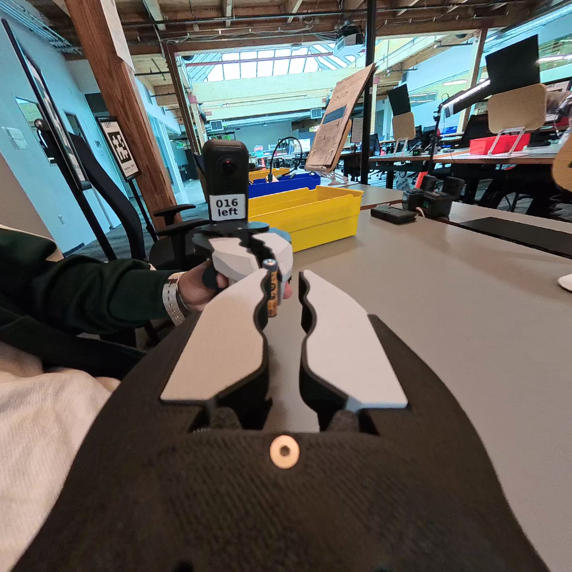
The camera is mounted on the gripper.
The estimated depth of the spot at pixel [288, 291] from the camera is 22.9 centimeters.
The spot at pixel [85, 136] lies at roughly 459.5 centimeters from the camera.
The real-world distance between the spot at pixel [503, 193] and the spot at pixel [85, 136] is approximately 649.2 centimeters.
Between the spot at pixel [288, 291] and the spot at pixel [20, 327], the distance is 28.7 centimeters.
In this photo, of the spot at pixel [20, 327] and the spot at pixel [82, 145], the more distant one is the spot at pixel [82, 145].
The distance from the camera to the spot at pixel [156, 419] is 5.9 centimeters.
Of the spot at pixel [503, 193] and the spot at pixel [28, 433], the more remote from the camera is the spot at pixel [503, 193].
